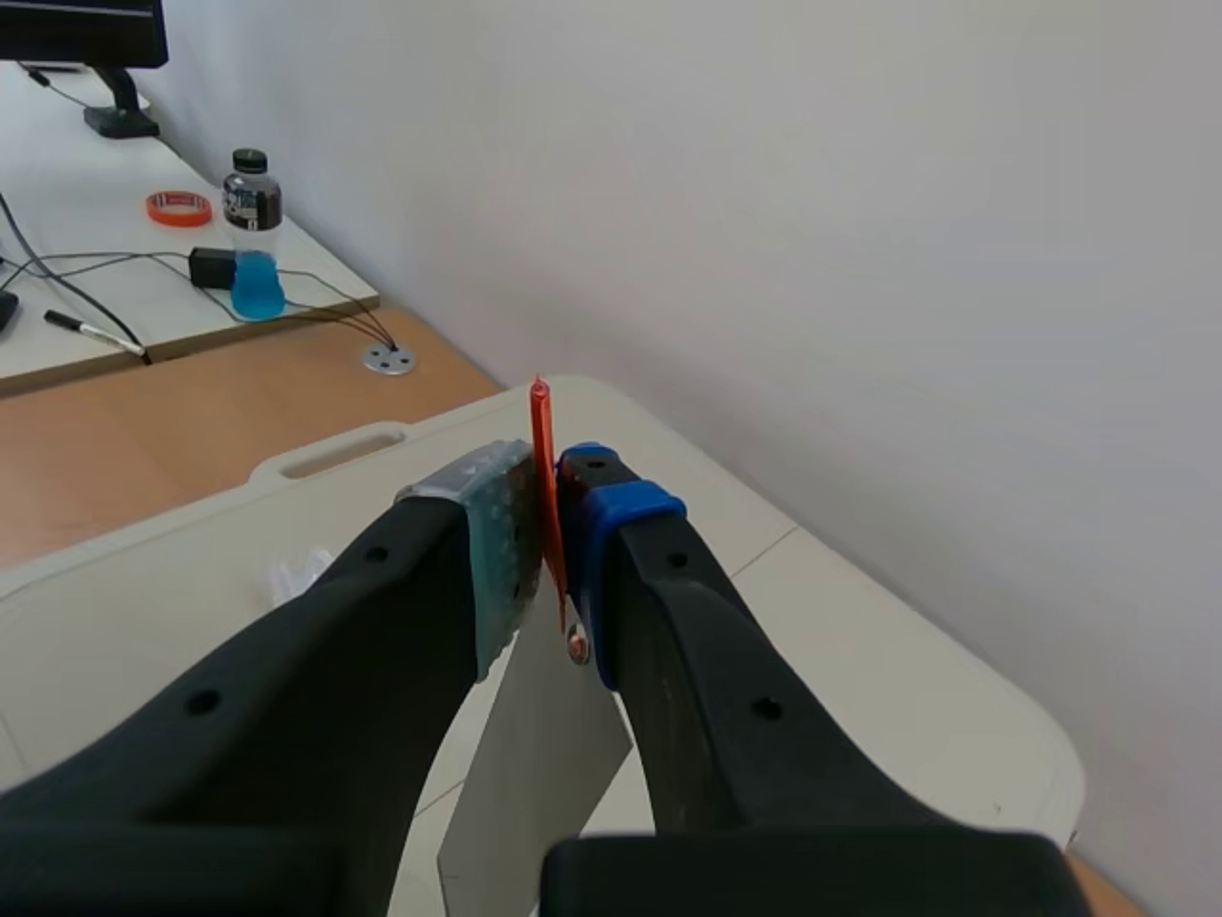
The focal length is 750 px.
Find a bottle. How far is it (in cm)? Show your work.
Pixel: (252, 191)
Edge pixels: (251, 149), (257, 319)
Span in the image = sqrt((257 - 251)^2 + (319 - 149)^2) = 170 px
True span ≈ 22.7 cm
Depth = focal length * true span / span in the image = 750 * 22.7 / 170 = 100.1 cm
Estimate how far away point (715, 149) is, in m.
0.726
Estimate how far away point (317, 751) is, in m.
0.071
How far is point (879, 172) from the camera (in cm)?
63.4
